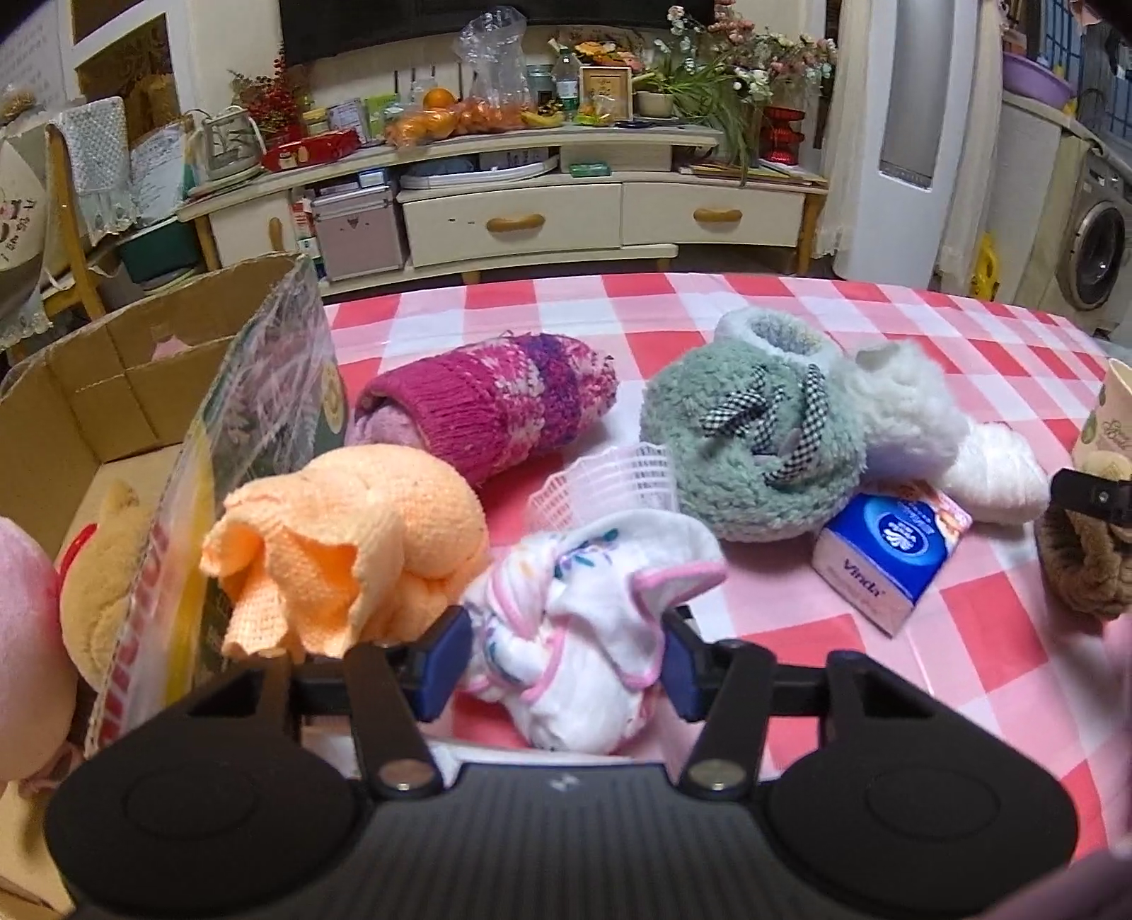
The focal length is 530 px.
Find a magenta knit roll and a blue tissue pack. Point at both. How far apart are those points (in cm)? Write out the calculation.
Magenta knit roll: at (496, 410), depth ≈ 20.0 cm
Blue tissue pack: at (885, 552), depth ≈ 17.8 cm
Difference across the image ≈ 16.1 cm
Depth difference = 20.0 − 17.8 = 2.2 cm
Straight-line distance = √(difference across the image² + depth difference²) = √(16.1² + 2.2²) = 16.2 cm
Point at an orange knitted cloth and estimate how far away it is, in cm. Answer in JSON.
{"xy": [354, 538], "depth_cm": 11.3}
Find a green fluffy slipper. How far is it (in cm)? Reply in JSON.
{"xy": [758, 453], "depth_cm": 18.6}
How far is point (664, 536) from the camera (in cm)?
13.5
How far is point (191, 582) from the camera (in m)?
0.104
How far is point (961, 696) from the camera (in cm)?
15.8
